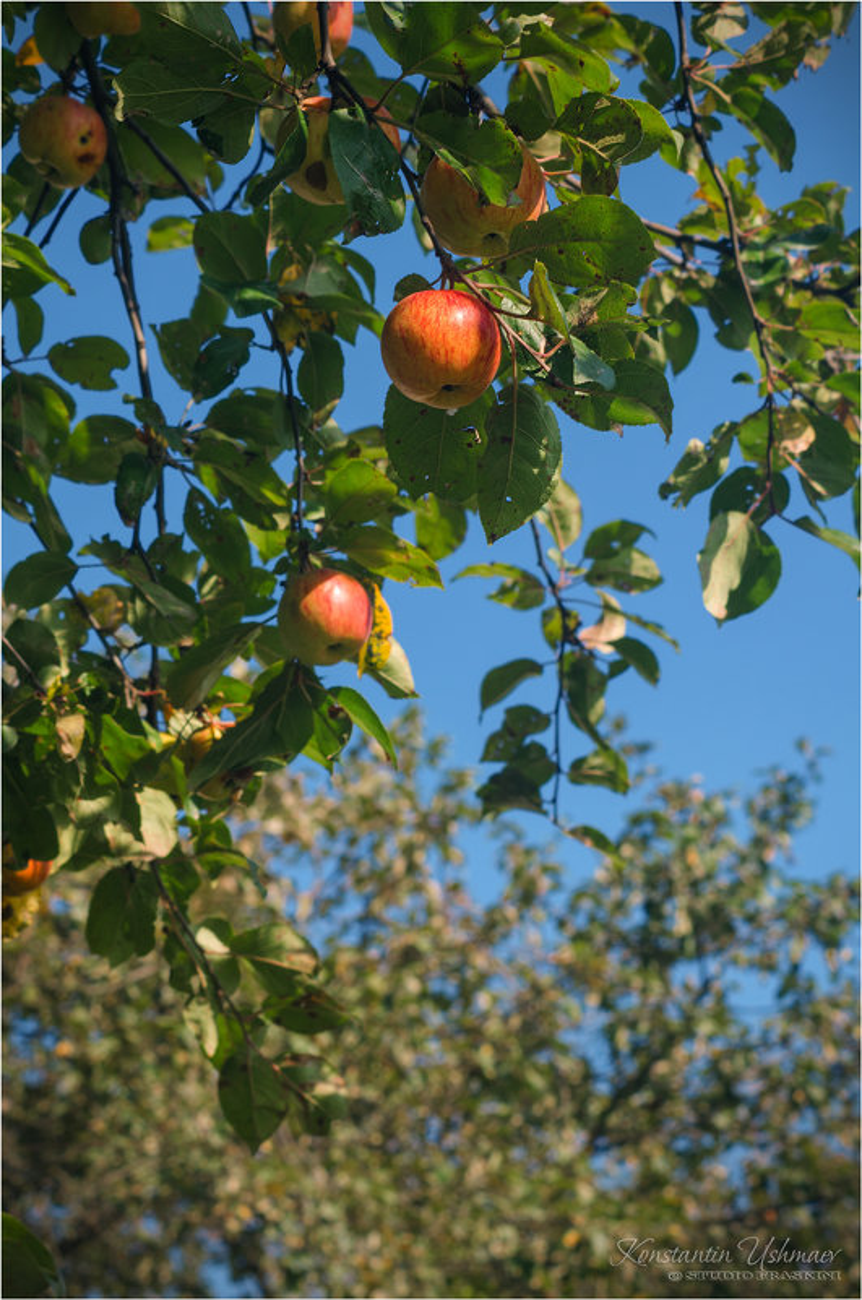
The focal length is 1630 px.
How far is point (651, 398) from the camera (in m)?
0.878
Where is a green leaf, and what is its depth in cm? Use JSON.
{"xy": [517, 461], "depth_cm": 89.1}
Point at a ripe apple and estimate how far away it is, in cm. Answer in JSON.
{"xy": [476, 215], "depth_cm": 87.9}
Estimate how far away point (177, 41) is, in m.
0.883
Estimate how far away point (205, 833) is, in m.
1.280
